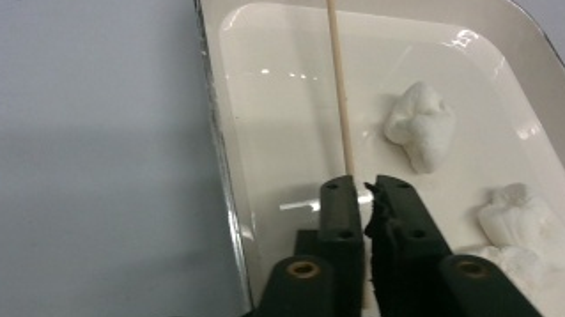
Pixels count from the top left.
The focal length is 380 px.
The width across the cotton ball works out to 2.6 centimetres.
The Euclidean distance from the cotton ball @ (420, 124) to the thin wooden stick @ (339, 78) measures 3.5 centimetres.
